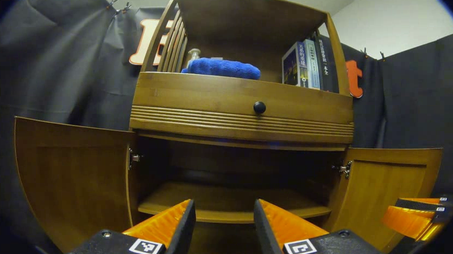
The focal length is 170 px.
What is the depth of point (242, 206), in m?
0.43
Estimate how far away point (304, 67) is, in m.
0.51
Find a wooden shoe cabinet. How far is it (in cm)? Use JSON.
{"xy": [240, 113], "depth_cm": 35.2}
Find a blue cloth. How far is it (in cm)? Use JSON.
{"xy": [221, 68], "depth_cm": 38.9}
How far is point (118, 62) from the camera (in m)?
0.67
